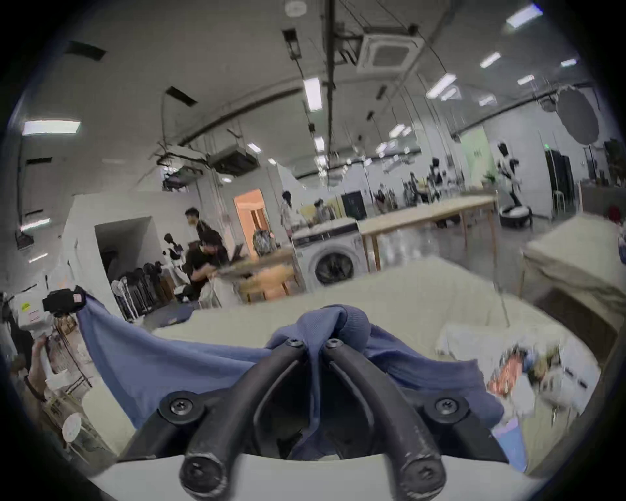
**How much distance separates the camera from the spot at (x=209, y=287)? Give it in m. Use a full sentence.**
From the viewpoint of this photo, the spot at (x=209, y=287) is 1.80 m away.

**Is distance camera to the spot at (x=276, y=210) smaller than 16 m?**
yep

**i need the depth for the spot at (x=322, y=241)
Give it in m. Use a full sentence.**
From where the picture was taken, the spot at (x=322, y=241) is about 1.56 m away.

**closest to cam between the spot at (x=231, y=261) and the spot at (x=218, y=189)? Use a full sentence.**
Between the spot at (x=231, y=261) and the spot at (x=218, y=189), the lens is nearest to the spot at (x=231, y=261).

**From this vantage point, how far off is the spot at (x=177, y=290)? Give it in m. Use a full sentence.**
The distance from the camera to the spot at (x=177, y=290) is 3.32 m.

